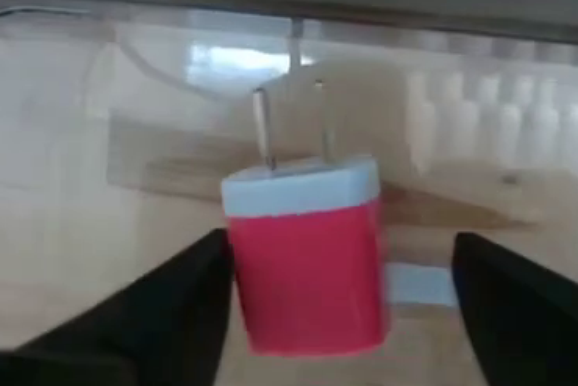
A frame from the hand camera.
Q1. Looking at this frame, how far are the fingertips from the red plug at (308, 253) (millimeters)? No need to be exact.
A1. ~18 millimetres

